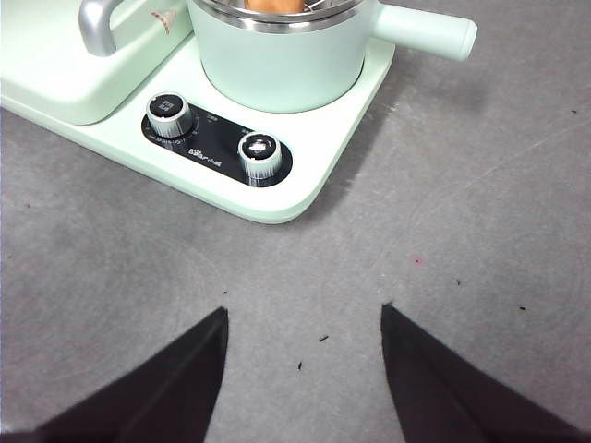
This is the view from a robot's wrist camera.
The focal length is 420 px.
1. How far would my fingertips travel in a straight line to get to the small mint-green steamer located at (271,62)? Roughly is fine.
I estimate 25cm.
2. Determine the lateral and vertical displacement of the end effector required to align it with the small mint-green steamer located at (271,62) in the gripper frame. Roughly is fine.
Move the gripper 2cm left and 7cm up.
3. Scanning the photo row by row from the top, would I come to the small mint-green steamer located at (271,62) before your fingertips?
Yes.
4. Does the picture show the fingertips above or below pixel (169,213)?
The fingertips appear below pixel (169,213) in the picture.
